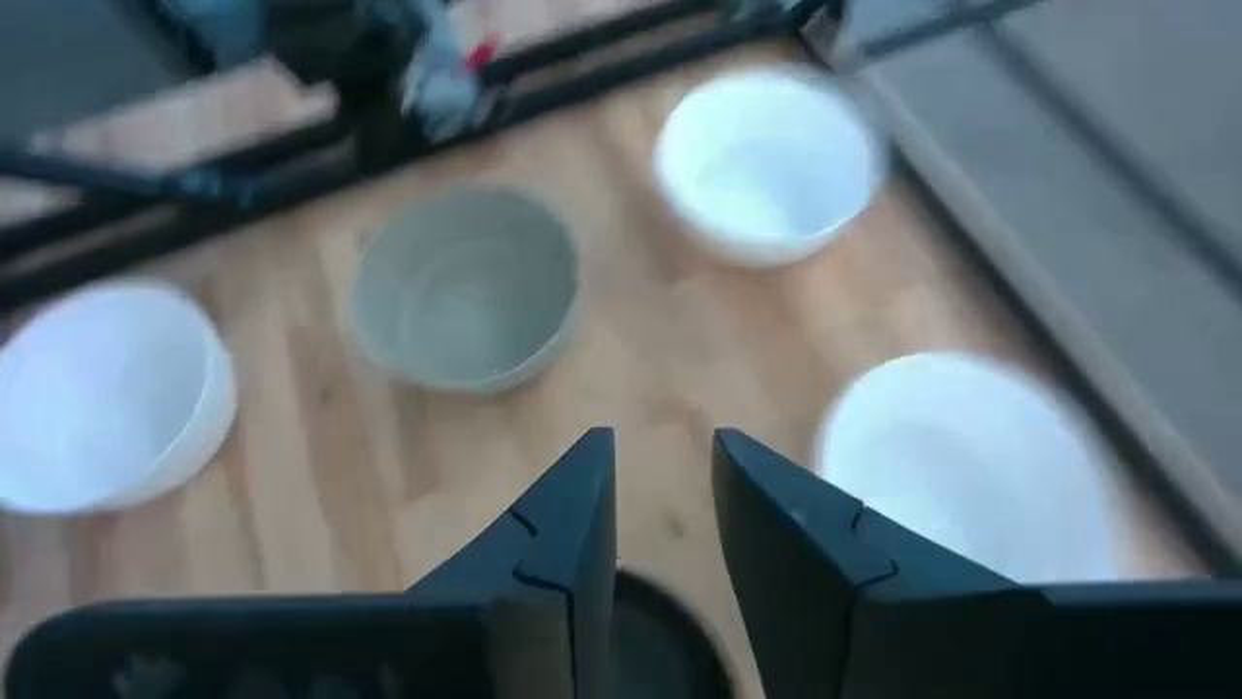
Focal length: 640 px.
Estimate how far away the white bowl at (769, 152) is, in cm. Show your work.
Real size ≈ 15.9 cm
Edges: (685, 218), (851, 103)
Apparent size = √((851 − 685)² + (218 − 103)²) = 202 px
Distance from the camera = focal length × real size ÷ apparent size = 640 × 15.9 ÷ 202 = 50.4 cm
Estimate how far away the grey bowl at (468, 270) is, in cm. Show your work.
Real size ≈ 15.4 cm
Edges: (358, 276), (574, 300)
Apparent size = √((574 − 358)² + (300 − 276)²) = 217 px
Distance from the camera = focal length × real size ÷ apparent size = 640 × 15.4 ÷ 217 = 45.4 cm
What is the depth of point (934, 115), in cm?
167.6
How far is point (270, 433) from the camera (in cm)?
45.8
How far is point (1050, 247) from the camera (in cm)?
148.9
